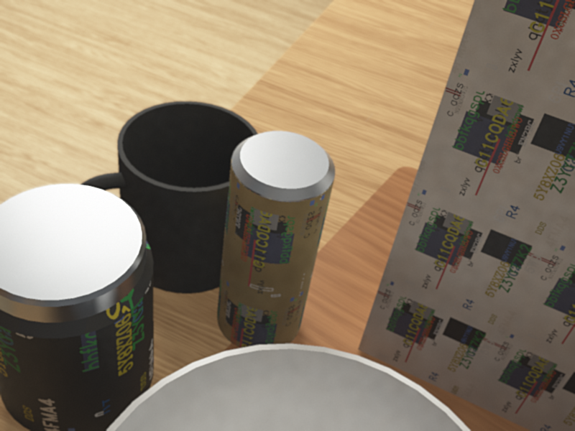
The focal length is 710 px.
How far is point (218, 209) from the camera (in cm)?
41.5
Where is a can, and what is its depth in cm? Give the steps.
Position in the image: (272, 236)
Endpoints: (224, 236), (318, 245)
Apparent span = √((318 − 224)² + (245 − 236)²) = 94 px
Physical span ≈ 5.1 cm
Distance from the camera = focal length × physical span ÷ apparent span = 710 × 5.1 ÷ 94 = 38.5 cm
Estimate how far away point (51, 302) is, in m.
0.303
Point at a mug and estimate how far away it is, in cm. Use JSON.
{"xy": [175, 212], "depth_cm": 41.0}
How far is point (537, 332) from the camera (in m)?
0.371
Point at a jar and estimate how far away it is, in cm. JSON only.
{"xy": [73, 308], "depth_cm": 30.7}
